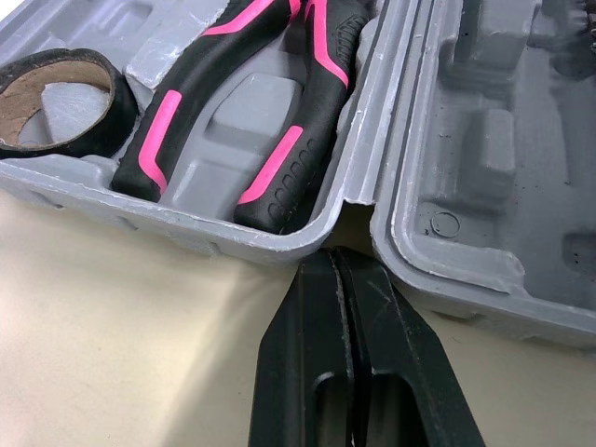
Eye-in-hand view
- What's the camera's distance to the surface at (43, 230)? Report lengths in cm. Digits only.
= 10
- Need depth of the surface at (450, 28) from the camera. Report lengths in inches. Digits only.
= 5
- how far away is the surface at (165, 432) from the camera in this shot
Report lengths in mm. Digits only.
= 82
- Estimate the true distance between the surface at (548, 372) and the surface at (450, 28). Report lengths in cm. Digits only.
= 10
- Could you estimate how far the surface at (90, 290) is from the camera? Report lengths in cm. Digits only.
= 10
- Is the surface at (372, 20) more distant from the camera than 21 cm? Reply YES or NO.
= NO
